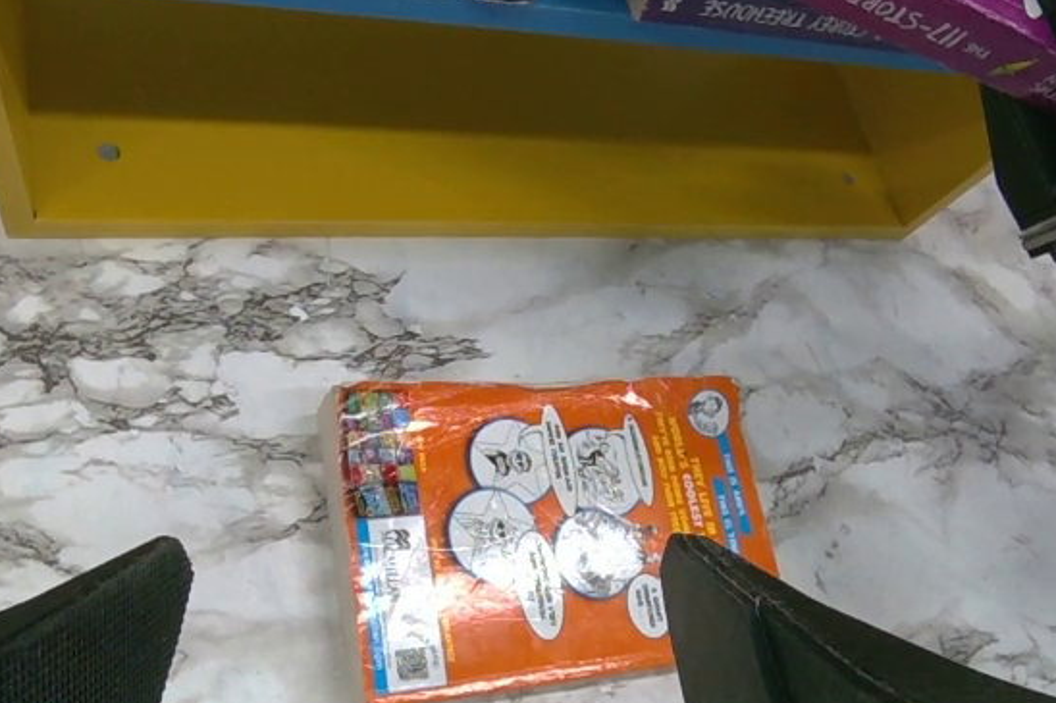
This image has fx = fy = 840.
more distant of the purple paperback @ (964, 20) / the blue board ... blue board
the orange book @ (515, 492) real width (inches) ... 4.9
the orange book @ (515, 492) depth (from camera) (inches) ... 13.9
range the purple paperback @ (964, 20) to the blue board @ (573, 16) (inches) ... 5.0
